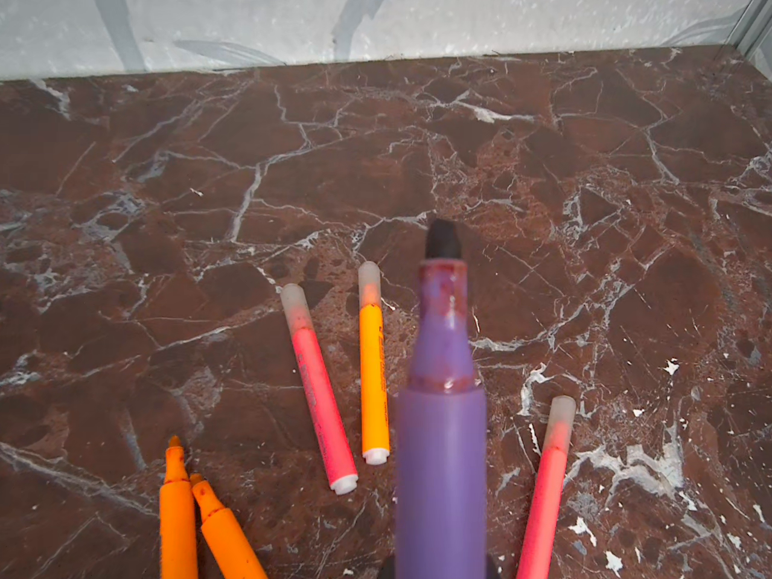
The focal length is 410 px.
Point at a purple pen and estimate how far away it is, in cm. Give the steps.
Location: (441, 406)
Edge pixels: (397, 464), (484, 464)
Size in pixels = 484 - 397 = 87 px
Real size ≈ 1.5 cm
Distance = focal length · real size / size in pixels = 410 · 1.5 / 87 = 7.1 cm
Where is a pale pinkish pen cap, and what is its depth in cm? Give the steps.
Location: (562, 411)
Edge pixels: (556, 447), (565, 395)
Size in pixels = √((565 - 556)² + (447 - 395)²) = 53 px
Real size ≈ 3.2 cm
Distance = focal length · real size / size in pixels = 410 · 3.2 / 53 = 24.8 cm
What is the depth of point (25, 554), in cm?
19.7
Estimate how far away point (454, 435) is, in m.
0.065
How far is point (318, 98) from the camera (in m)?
0.393
